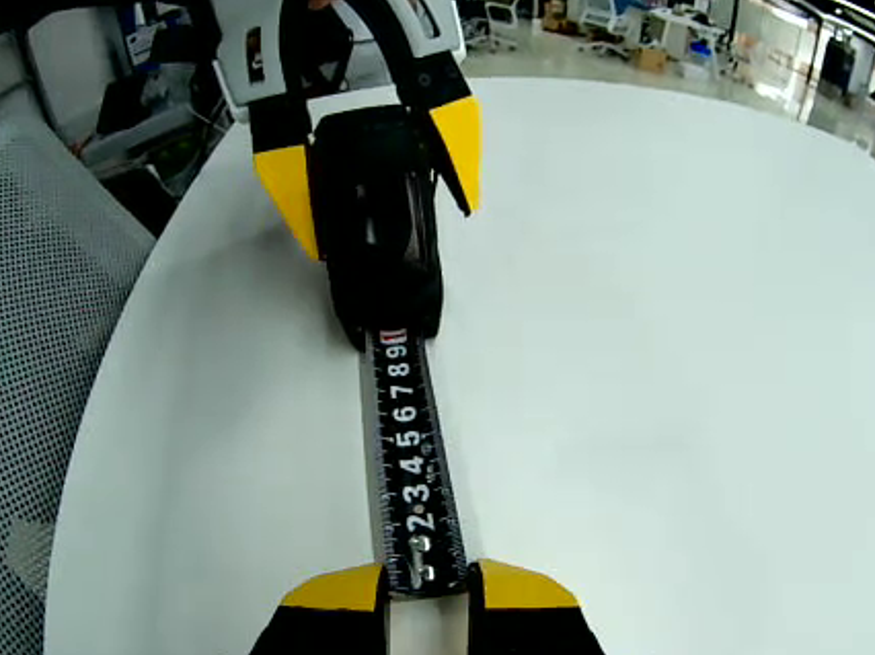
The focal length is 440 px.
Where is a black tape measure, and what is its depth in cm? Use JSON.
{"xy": [422, 551], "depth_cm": 11.9}
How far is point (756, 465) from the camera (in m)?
0.138
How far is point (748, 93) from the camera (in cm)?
289.5
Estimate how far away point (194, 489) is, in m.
0.145
